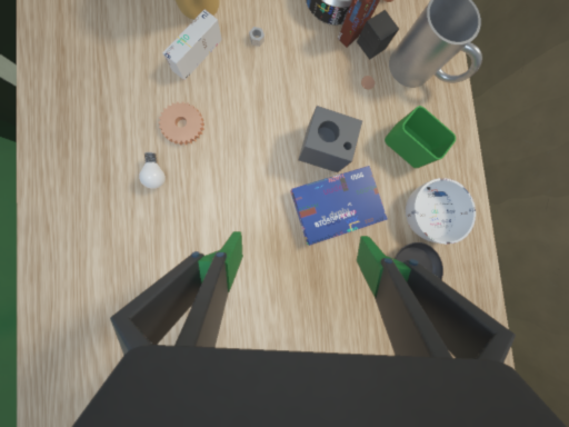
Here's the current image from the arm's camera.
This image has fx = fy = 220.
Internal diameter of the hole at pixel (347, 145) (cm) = 1.1
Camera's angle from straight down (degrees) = 7
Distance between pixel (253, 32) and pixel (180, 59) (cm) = 11.5
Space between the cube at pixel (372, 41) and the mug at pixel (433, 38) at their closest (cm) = 1.1
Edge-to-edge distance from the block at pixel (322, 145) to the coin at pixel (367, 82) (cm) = 8.4
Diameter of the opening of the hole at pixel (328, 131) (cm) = 2.7
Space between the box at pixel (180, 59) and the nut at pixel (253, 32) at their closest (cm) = 3.9
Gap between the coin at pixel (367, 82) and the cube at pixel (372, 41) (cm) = 2.7
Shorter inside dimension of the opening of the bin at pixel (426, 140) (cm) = 4.2
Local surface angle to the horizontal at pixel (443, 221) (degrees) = 0
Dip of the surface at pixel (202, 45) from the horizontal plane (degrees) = 89
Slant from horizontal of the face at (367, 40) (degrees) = 90
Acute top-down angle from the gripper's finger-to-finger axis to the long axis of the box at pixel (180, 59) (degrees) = 55
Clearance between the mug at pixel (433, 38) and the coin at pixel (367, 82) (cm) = 3.2
